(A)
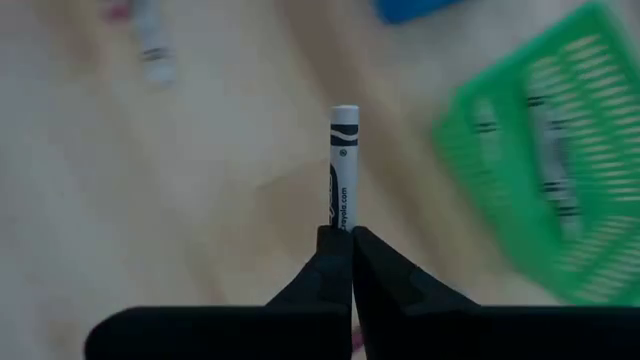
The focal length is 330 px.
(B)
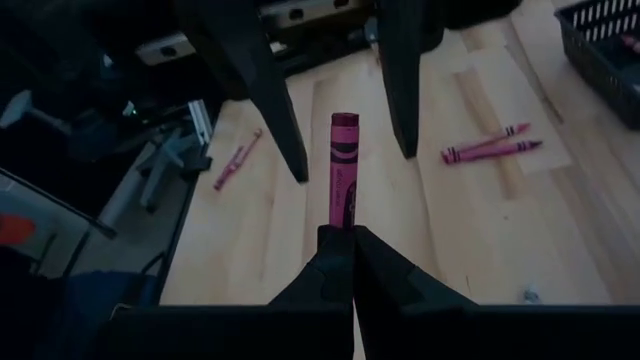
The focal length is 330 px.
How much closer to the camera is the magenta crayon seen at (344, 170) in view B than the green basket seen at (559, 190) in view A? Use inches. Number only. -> 4.9
